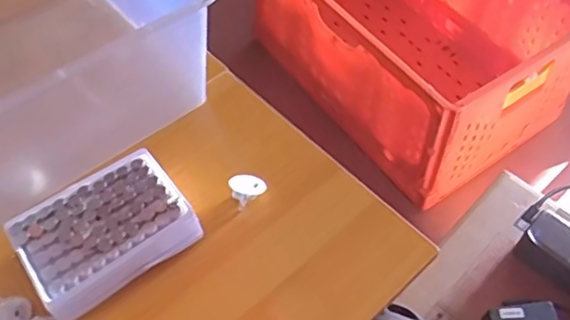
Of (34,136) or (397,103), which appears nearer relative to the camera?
(34,136)

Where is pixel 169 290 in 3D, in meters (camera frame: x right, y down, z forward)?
(-0.095, 0.110, 0.503)

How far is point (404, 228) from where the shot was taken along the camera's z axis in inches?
20.11

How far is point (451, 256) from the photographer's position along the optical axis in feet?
2.24

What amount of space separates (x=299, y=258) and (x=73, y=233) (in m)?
0.19

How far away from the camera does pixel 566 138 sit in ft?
3.76

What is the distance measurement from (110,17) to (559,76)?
724 millimetres

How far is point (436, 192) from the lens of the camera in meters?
1.01

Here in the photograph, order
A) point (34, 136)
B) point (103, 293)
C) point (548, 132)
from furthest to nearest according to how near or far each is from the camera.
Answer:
point (548, 132) > point (34, 136) > point (103, 293)

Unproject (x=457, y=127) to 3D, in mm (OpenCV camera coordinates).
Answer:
(271, -50, 886)

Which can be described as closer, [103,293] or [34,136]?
[103,293]

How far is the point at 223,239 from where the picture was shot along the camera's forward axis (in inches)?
20.65

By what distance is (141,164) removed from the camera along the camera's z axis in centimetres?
52.6

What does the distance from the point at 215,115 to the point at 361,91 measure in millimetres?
458

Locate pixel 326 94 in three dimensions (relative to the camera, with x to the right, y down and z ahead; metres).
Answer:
(0.087, -0.133, 1.165)

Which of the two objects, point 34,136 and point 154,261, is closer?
point 154,261

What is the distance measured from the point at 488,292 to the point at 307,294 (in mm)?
284

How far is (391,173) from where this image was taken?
1081 millimetres

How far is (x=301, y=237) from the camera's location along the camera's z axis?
1.703 feet

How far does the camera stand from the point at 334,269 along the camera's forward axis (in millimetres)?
500

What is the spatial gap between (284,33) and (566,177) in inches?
25.37

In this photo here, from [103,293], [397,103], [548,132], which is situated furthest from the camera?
[548,132]

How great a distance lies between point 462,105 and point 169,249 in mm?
523
